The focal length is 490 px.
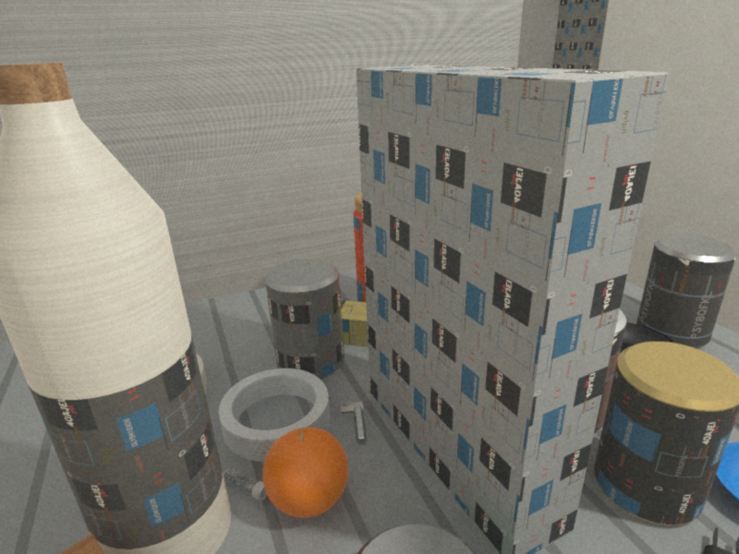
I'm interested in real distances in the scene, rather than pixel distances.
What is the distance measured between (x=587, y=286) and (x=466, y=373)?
0.101 m

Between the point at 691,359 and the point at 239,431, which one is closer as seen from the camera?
the point at 691,359

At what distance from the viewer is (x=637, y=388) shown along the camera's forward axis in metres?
0.318

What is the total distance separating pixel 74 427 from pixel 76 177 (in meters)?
0.131

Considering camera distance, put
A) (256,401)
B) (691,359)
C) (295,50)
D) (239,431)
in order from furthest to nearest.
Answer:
1. (295,50)
2. (256,401)
3. (239,431)
4. (691,359)

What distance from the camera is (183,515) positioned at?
1.004 ft

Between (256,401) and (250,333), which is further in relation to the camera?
(250,333)

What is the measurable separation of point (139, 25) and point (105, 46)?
0.159 ft

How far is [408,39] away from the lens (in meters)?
0.733

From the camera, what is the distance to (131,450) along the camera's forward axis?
27.0 centimetres

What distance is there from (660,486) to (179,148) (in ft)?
2.127

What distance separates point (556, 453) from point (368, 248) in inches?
8.21

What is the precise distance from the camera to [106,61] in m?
0.599

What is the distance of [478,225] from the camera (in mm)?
270

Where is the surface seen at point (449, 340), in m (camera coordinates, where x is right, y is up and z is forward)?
(0.053, -0.042, 0.325)

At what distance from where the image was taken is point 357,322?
55.0 cm

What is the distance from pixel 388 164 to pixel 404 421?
8.65 inches

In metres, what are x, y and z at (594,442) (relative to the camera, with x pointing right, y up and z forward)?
(0.192, -0.141, 0.418)

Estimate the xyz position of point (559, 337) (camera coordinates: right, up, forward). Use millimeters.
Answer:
(97, -31, 251)

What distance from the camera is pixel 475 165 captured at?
0.856 feet

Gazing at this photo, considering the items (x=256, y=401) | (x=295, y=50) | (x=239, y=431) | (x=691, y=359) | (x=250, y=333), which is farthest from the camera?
(x=295, y=50)

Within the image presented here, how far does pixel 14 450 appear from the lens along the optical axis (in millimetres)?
434

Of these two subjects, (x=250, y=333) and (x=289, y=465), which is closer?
(x=289, y=465)
